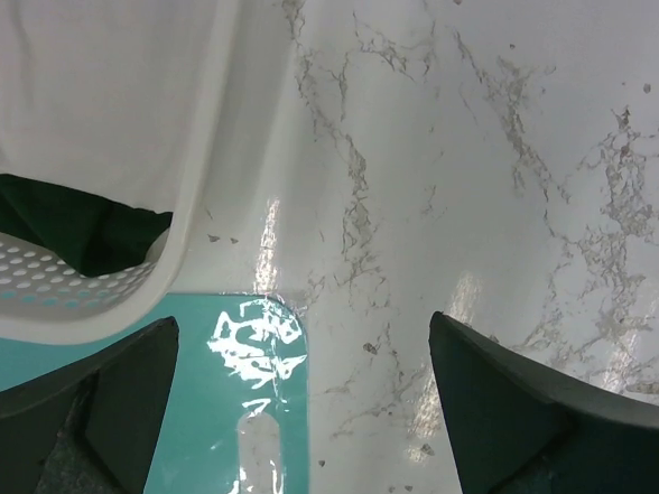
left or right of the jaws: the laundry basket near x=7, y=288 Left.
In gripper-forward terms, how far away is the laundry basket near x=7, y=288 from the tips? Give it in mm. Roughly is fine. Approximately 63 mm.
